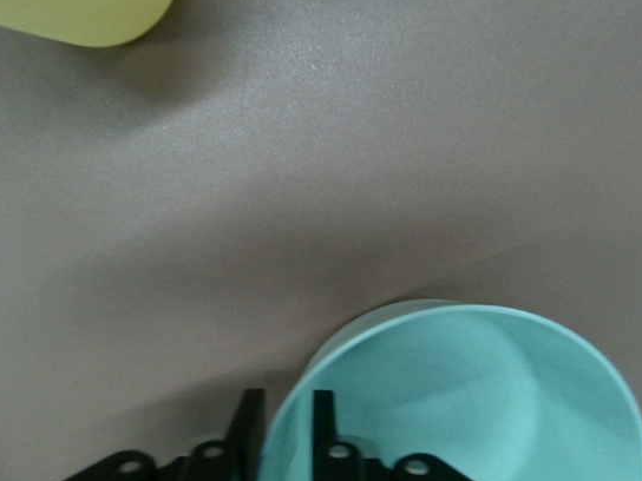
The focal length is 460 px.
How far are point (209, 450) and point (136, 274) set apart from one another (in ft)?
0.24

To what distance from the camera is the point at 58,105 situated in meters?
0.15

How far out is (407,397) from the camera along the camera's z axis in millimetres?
169

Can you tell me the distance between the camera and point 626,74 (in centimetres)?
15.8

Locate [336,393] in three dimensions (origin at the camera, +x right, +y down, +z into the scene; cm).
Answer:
(0.6, 5.6, 16.8)

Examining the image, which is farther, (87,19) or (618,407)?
(618,407)

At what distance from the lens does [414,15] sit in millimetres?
152

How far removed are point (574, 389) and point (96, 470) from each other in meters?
0.14

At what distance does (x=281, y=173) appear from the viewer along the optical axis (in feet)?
0.52

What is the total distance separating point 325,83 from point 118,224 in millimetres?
87

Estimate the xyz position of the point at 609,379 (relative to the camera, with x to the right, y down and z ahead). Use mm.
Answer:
(84, 40, 132)

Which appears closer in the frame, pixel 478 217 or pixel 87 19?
pixel 87 19

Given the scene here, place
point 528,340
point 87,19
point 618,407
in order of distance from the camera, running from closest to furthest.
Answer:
point 87,19, point 618,407, point 528,340

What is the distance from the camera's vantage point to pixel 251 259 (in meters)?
0.16

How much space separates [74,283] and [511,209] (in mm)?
159

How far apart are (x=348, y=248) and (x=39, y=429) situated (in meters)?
0.14

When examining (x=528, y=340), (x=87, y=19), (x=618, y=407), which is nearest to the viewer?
(x=87, y=19)

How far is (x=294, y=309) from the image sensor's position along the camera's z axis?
0.548 feet

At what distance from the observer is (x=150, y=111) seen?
0.15 m

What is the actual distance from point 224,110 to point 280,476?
0.12m

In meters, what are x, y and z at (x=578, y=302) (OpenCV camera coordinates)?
(0.097, 0.023, 0.171)

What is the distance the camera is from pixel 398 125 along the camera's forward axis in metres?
0.16

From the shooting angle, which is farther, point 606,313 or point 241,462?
point 606,313
